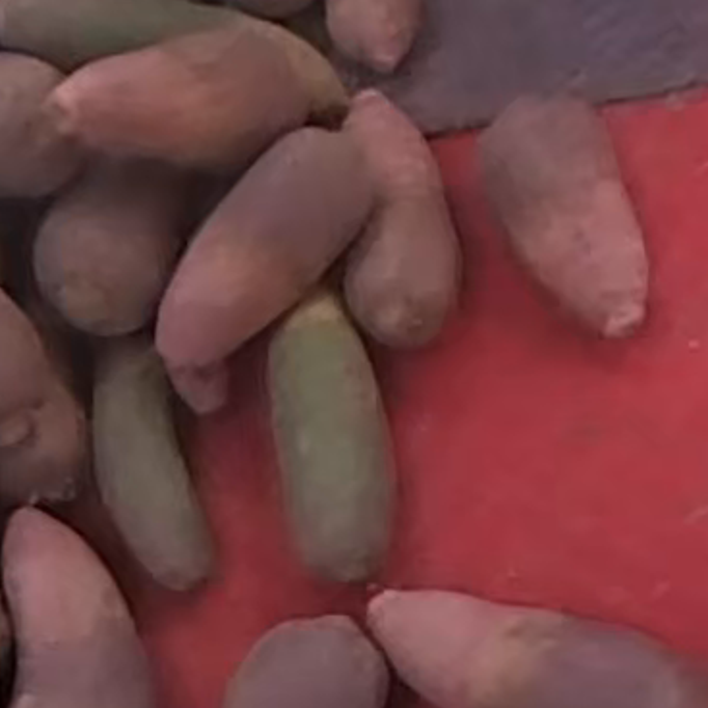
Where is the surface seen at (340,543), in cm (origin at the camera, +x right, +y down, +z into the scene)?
(-0.7, 9.4, 65.8)

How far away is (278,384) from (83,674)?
0.603 feet

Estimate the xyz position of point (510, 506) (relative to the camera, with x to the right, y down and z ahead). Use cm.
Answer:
(8.3, 8.1, 70.7)

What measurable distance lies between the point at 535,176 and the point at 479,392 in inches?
4.78

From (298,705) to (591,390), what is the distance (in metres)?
0.26

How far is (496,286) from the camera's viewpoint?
773 mm

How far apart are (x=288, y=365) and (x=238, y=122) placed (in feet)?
0.42

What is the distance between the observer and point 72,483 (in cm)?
71.3

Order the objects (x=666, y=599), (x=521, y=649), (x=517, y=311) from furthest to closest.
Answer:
(x=517, y=311)
(x=666, y=599)
(x=521, y=649)

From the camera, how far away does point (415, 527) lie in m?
0.71

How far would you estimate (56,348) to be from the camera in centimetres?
76.0

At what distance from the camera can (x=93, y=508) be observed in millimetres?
713

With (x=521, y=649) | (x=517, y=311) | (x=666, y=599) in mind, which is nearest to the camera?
(x=521, y=649)

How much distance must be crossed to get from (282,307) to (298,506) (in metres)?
0.11

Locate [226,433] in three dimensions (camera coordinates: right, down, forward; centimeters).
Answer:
(-7.1, 4.4, 74.1)

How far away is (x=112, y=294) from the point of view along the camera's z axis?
2.339 feet

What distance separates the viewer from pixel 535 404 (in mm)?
740

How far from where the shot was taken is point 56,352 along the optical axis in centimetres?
76.2

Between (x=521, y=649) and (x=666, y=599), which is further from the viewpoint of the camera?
(x=666, y=599)

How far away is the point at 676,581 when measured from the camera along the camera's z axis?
0.68 metres

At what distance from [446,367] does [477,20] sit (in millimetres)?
263
